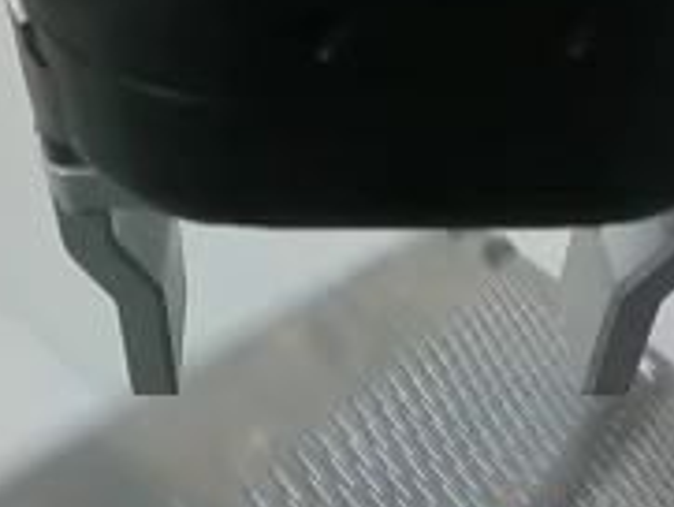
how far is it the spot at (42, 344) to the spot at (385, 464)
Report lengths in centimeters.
Roughly 116.6cm in a straight line.
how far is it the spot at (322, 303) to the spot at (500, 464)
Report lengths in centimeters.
Roughly 11.6cm in a straight line.
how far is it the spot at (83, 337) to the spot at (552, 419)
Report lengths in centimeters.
Roughly 103.3cm in a straight line.
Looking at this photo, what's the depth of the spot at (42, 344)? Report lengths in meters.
The spot at (42, 344) sits about 1.553m away.
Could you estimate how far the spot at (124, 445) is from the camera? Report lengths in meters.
Roughly 0.391m.
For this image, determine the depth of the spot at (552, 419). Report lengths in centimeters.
58.4cm from the camera.
